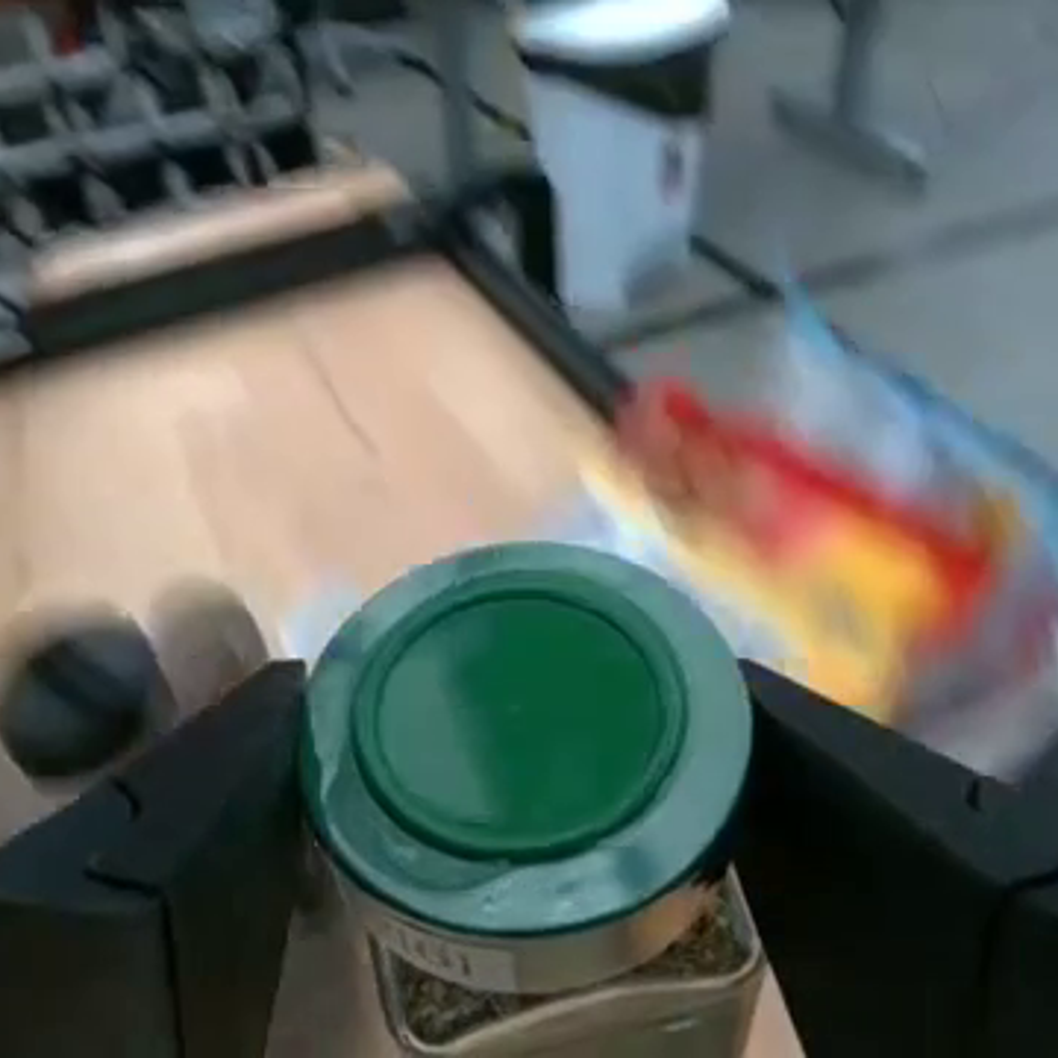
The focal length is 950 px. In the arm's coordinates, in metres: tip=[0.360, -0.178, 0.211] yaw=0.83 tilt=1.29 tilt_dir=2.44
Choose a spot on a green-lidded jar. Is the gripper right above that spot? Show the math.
Green-lidded jar: at (530, 768)
Going straight down, the gripper lands at: (504, 698)
Offset right in the image ≈ 0.001 m
Offset up in the image ≈ -0.018 m
Image right, in the arm's axes = (cos(yaw), sin(yaw)) = (cos(0.83), sin(0.83)) = (0.675, 0.738)
Image up, in the arm's axes = (-sin(yaw), cos(yaw)) = (-0.738, 0.675)
Move = offset right · image right + offset up · image up = 0.001 · (0.675, 0.738) + (-0.018) · (-0.738, 0.675) = (0.014, -0.011) m
New position = tip + move = (0.360, -0.178) + (0.014, -0.011) = (0.374, -0.189) m
Length of the move = √(0.014² + (-0.011)²) = 0.018 m
Lined up (within 0.02 m)? 0.018 < 0.02, so yes
